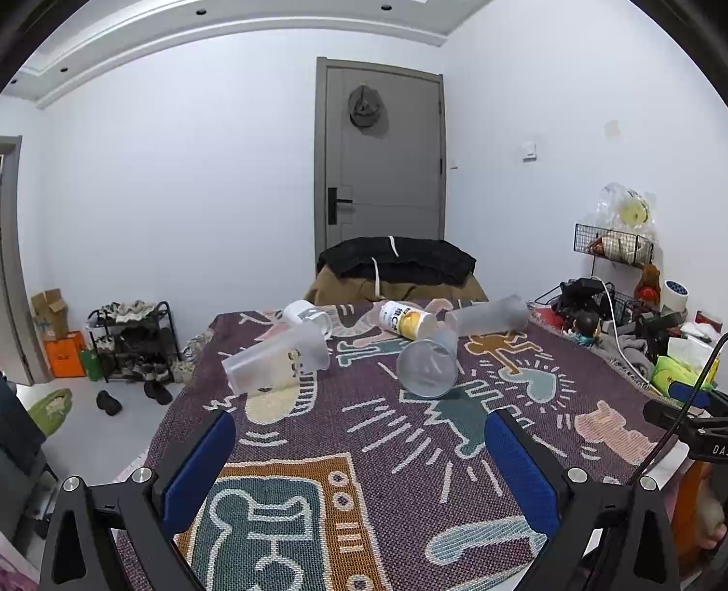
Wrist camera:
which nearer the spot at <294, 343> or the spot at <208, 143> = the spot at <294, 343>
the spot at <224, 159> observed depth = 155 cm
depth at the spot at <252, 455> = 28 cm
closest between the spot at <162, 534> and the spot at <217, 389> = the spot at <162, 534>
